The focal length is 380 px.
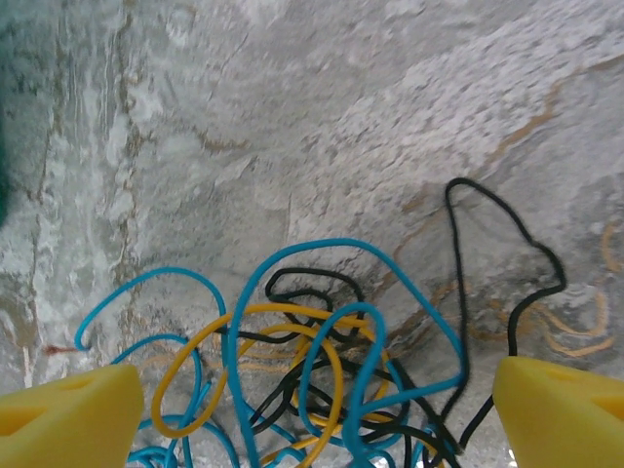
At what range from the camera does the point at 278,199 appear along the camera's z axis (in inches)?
4.74

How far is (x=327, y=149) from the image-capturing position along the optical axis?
11.7 cm

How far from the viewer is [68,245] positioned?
0.444 ft

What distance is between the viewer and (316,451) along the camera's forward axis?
10.3 cm

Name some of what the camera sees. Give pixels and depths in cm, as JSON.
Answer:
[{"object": "bare tabletop", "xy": [292, 117], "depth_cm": 11.9}]

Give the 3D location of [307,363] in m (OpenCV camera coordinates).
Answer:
(-0.002, 0.037, 0.109)

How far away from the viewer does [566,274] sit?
105 millimetres

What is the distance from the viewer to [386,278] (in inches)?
4.50

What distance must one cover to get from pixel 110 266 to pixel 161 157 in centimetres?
4.2

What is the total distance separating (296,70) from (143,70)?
0.177ft

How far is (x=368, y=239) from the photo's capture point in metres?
0.115

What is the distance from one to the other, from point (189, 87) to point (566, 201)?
0.394ft

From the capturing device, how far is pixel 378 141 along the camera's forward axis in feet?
0.375

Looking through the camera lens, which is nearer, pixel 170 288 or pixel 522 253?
pixel 522 253

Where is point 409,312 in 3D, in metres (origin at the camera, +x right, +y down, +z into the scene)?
(0.028, 0.023, 0.113)

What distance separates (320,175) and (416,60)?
0.145ft

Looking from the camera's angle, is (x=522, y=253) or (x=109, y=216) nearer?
(x=522, y=253)
